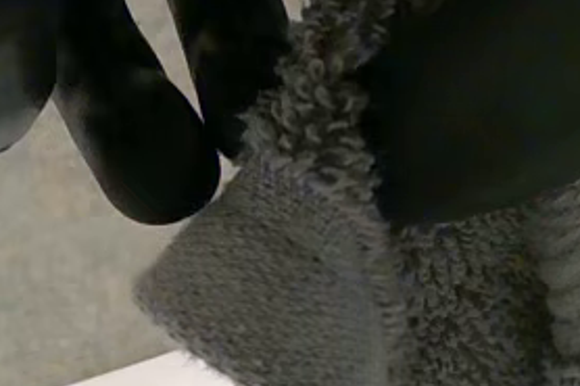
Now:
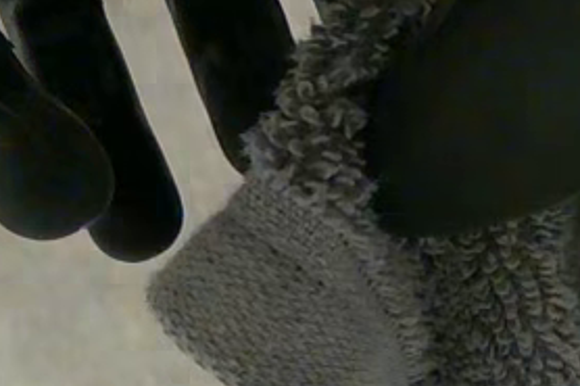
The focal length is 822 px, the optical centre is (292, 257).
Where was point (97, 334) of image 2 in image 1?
[17, 208]
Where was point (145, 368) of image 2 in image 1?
[68, 241]
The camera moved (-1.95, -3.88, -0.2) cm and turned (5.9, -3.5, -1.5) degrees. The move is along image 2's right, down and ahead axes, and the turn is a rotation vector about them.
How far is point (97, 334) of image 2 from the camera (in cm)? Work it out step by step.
Match in image 1: (17, 208)
Lens distortion: small
Corrected for the turn = (17, 208) rotated by (-5.9, 3.5, 1.5) degrees = (72, 286)
Parallax in y = 286 - 334 = -48 px
Pixels from centre = 286 - 257 = 29 px
Depth = (focal length * move down - pixels from centre * move ahead) / parallax = (822 * (-3.88) - 29 * (-0.2)) / (-48) = (-3189.36 - (-5.8)) / (-48) = -3183.56 / (-48) = 66.3 cm
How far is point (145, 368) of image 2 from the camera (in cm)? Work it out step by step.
Match in image 1: (68, 241)
Lens distortion: small
Corrected for the turn = (68, 241) rotated by (-5.9, 3.5, 1.5) degrees = (120, 320)
Parallax in y = 320 - 368 = -48 px
Pixels from centre = 320 - 257 = 63 px
Depth = (focal length * move down - pixels from centre * move ahead) / parallax = (822 * (-3.88) - 63 * (-0.2)) / (-48) = (-3189.36 - (-12.6)) / (-48) = -3176.76 / (-48) = 66.2 cm
